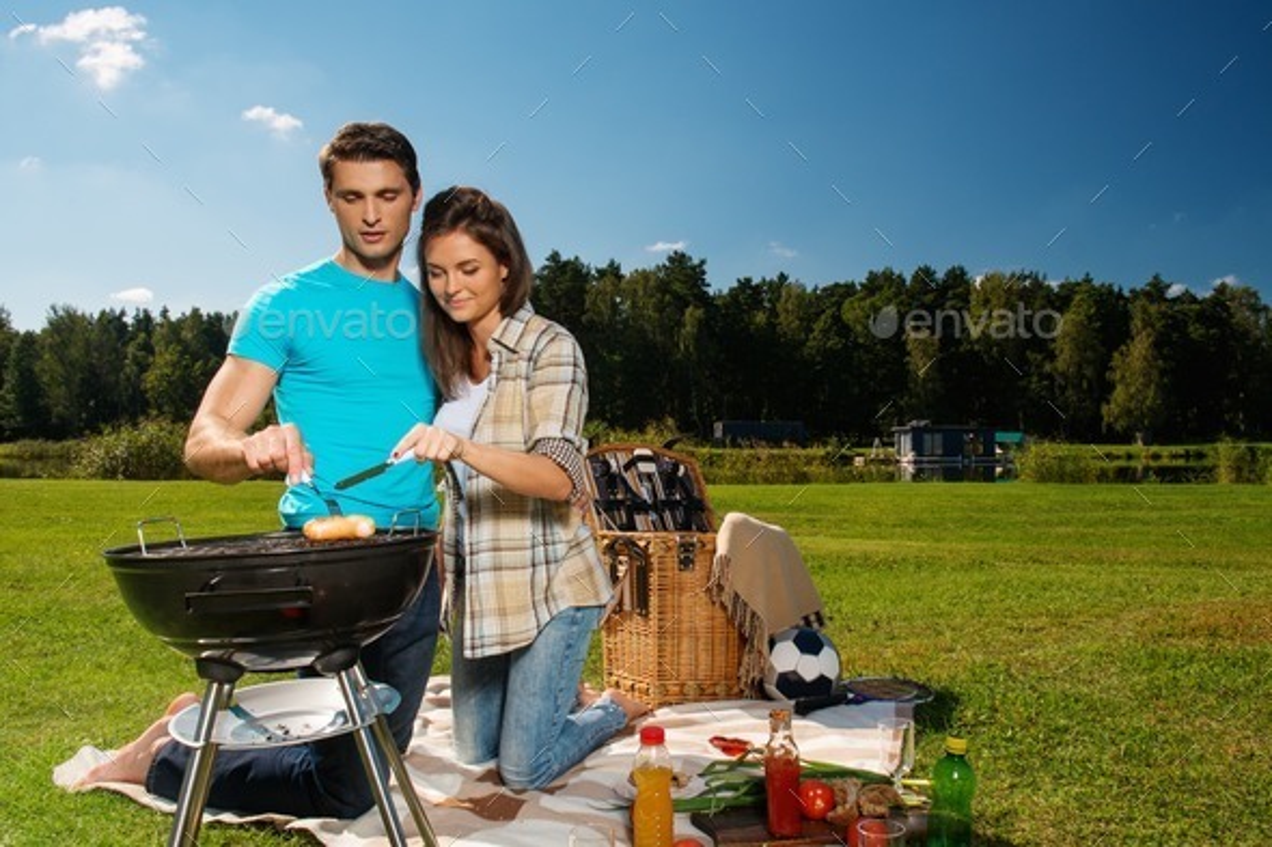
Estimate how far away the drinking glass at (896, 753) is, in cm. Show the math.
Edges: (896, 717), (896, 789)
True size ~ 22.9 cm
Size in the image = 789 - 717 = 72 px
Focal length ~ 1000 px
Distance = focal length * true size / size in the image = 1000 * 22.9 / 72 = 318.1 cm
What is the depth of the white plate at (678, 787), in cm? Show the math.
Edges: (612, 787), (704, 784)
True size ~ 27.3 cm
Size in the image = sqrt((704 - 612)**2 + (787 - 784)**2) = 92 px
Distance = focal length * true size / size in the image = 1000 * 27.3 / 92 = 296.7 cm
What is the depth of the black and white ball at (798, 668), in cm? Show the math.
Edges: (766, 670), (841, 670)
True size ~ 30.1 cm
Size in the image = 841 - 766 = 75 px
Distance = focal length * true size / size in the image = 1000 * 30.1 / 75 = 401.3 cm
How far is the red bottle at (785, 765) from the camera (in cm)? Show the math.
Edges: (778, 708), (786, 839)
True size ~ 34.1 cm
Size in the image = sqrt((786 - 778)**2 + (839 - 708)**2) = 131 px
Distance = focal length * true size / size in the image = 1000 * 34.1 / 131 = 260.3 cm
